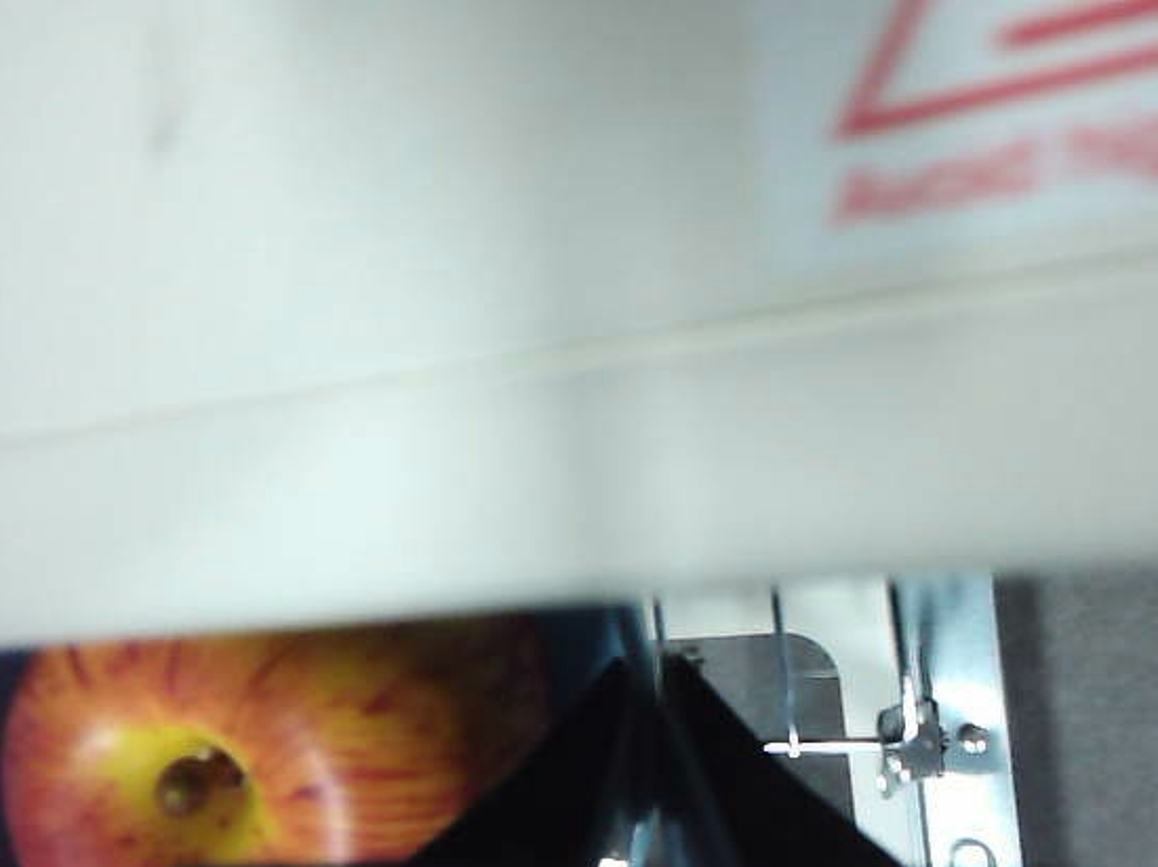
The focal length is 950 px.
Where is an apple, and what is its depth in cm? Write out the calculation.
Location: (257, 756)
Edge pixels: (3, 793), (546, 693)
Apparent size = √((546 - 3)² + (793 - 693)²) = 552 px
Actual size ≈ 7.3 cm
Depth = focal length · actual size / apparent size = 950 · 7.3 / 552 = 12.6 cm
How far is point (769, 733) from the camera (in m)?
0.230
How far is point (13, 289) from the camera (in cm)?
6.5
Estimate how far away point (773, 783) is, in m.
0.095
